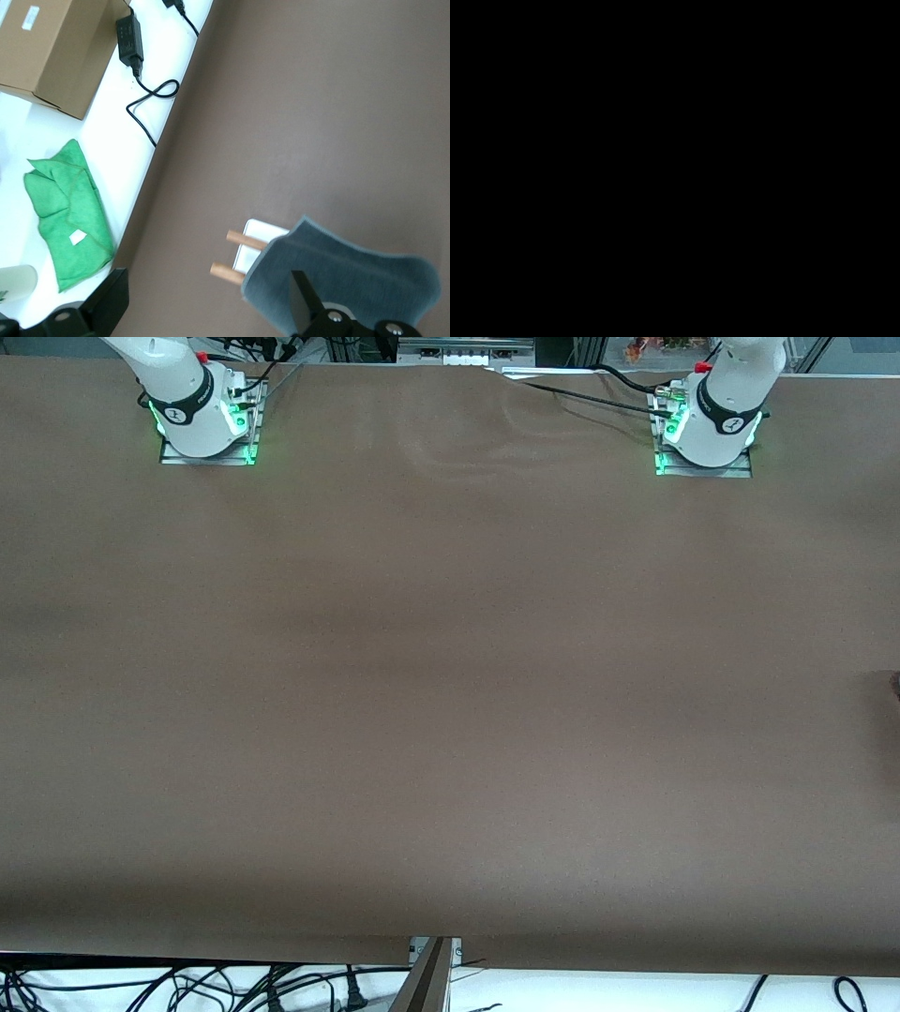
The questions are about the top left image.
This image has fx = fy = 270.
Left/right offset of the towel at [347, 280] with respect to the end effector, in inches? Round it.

Best guess: 6 inches right.

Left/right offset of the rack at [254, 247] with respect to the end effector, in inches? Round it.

Best guess: 2 inches right.

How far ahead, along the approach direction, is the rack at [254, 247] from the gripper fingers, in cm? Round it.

19 centimeters from the fingertips.

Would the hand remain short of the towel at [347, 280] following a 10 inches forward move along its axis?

No

